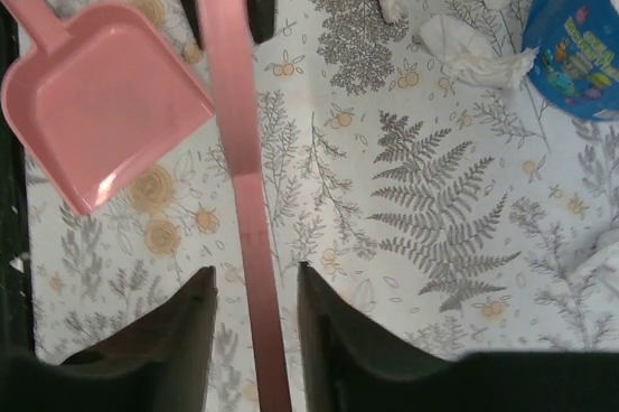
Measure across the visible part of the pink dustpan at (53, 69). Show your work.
Real size ≈ 12.9 cm
Opposite edges: (4, 109), (131, 7)
Size in pixels = sqrt((131 - 4)^2 + (109 - 7)^2) = 163 px
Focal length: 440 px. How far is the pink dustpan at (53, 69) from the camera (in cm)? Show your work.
Distance from the camera = focal length * real size / size in pixels = 440 * 12.9 / 163 = 34.8 cm
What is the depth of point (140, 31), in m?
0.364
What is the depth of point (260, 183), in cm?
12.2
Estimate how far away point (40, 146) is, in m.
0.359
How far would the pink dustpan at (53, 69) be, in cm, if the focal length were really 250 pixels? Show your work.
Distance from the camera = focal length * real size / size in pixels = 250 * 12.9 / 163 = 19.8 cm
